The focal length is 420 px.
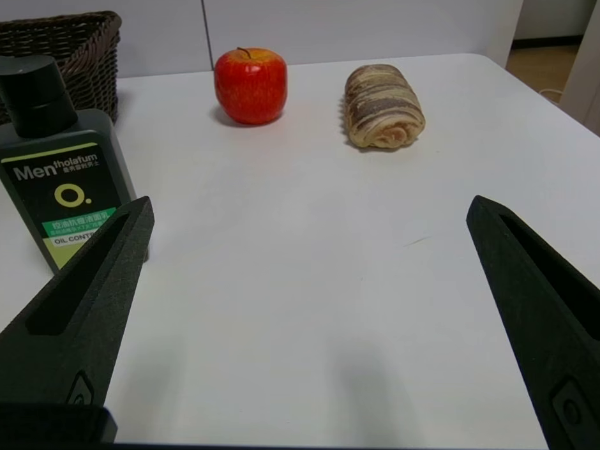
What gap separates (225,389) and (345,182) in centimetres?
21.5

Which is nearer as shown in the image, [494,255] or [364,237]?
[494,255]

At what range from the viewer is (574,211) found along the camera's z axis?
0.332 m

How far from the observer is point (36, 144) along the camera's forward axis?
0.220 m

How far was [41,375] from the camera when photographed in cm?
7.2

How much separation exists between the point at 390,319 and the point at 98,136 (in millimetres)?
202

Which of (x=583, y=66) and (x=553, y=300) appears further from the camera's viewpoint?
(x=583, y=66)

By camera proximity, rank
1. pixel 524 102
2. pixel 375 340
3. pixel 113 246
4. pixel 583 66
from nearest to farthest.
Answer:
pixel 113 246 → pixel 375 340 → pixel 524 102 → pixel 583 66

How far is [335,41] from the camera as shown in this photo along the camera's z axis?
0.631 metres

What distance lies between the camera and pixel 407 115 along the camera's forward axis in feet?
1.283

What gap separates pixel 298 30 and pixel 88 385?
62.3 centimetres

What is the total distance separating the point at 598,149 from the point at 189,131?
413mm

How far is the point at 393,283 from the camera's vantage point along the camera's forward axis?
278 mm

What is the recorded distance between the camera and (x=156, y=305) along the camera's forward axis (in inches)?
10.59

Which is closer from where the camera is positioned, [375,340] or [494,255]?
[494,255]

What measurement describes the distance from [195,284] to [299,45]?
18.58 inches

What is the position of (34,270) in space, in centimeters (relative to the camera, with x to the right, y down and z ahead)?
(-19.9, 3.4, 29.7)

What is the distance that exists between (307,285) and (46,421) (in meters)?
0.222

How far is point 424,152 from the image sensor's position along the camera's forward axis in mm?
412

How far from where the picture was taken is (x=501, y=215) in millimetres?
125

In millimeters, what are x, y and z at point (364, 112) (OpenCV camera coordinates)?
(61, -107, 403)

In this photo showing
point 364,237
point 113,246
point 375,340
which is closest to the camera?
point 113,246

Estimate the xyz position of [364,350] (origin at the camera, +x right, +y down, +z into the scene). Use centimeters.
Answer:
(3.7, 7.1, 23.9)
